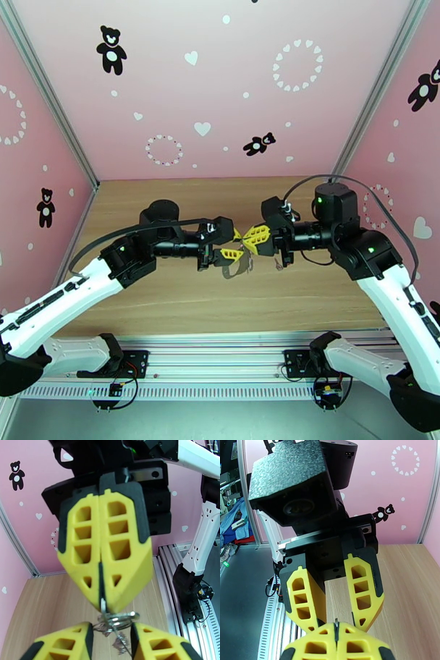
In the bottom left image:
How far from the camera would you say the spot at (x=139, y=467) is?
10.4 centimeters
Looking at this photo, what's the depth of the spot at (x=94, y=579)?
7.2 centimeters
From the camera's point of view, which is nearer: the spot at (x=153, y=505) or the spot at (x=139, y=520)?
the spot at (x=139, y=520)
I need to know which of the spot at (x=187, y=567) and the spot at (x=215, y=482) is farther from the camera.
the spot at (x=187, y=567)
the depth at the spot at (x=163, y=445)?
15.0 centimeters
